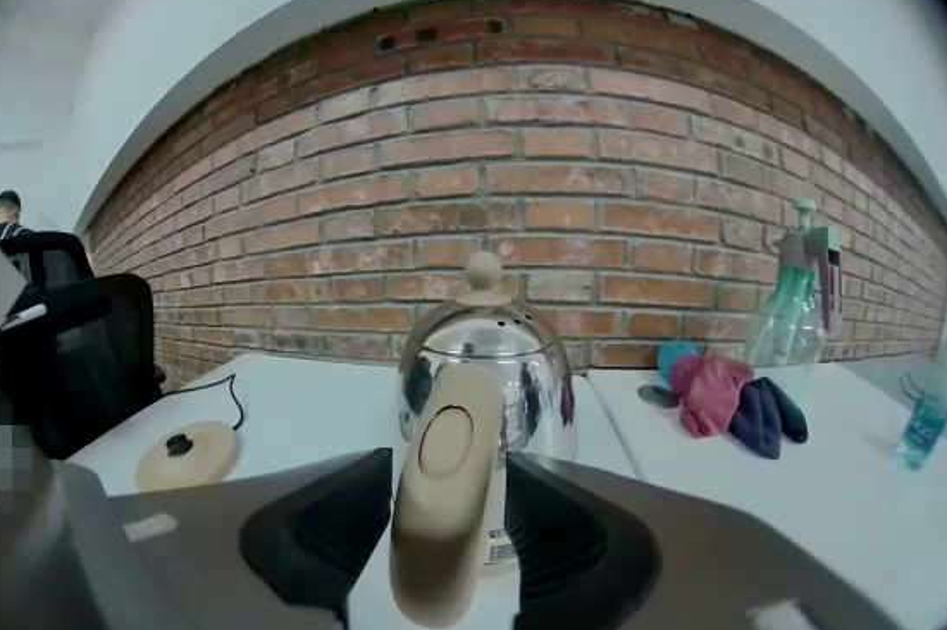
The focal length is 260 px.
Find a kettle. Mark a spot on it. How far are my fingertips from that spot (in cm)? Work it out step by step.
Where the fingertips would meet: pixel (435, 447), depth ≈ 10.7 cm
Kettle: pixel (484, 327), depth ≈ 15.4 cm
Forward = object depth - fingertip depth = 15.4 - 10.7 = 4.7 cm
Right of the fingertips ≈ 2.6 cm
Down from the fingertips ≈ -5.1 cm
Straight-line distance = √(forward² + right² + down²) = √(4.7² + 2.6² + (-5.1)²) = 7.4 cm
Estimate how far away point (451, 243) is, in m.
0.430
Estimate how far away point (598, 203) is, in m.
0.366
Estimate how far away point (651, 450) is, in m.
0.247
